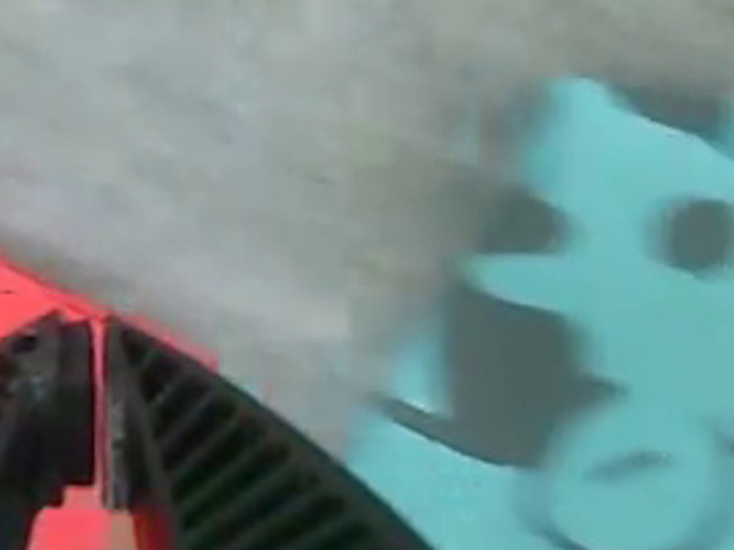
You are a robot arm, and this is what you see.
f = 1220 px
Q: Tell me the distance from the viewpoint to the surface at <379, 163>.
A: Close to 15.9 cm.
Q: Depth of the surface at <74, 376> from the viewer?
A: Maybe 12.3 cm.
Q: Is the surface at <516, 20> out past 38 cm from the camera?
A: No.
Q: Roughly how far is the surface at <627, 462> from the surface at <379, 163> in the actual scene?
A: Somewhere around 4.8 cm.
